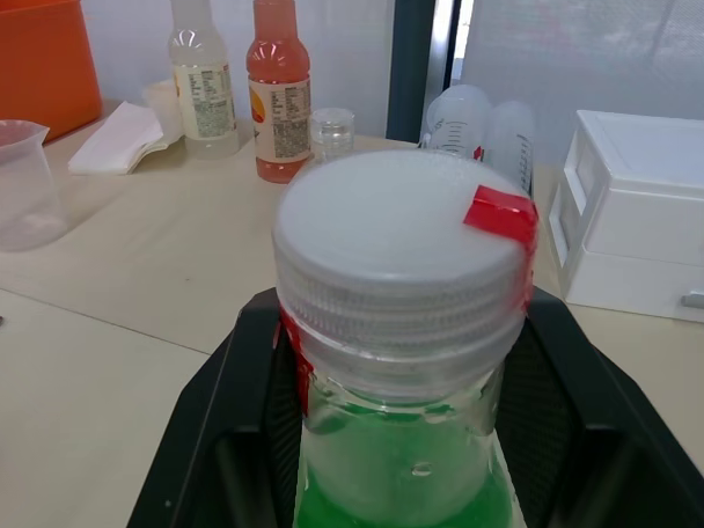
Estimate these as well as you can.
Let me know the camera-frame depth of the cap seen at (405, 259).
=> roughly 5.6 centimetres
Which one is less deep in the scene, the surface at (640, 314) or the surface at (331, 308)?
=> the surface at (331, 308)
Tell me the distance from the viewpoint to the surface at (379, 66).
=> roughly 68.2 centimetres
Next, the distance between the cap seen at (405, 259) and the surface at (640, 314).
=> roughly 34.6 centimetres
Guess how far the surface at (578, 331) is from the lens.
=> roughly 6.7 centimetres
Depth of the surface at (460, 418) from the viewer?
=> roughly 6.9 centimetres
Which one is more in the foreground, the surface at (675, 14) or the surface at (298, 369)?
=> the surface at (298, 369)
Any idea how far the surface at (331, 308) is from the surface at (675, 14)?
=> roughly 70.4 centimetres
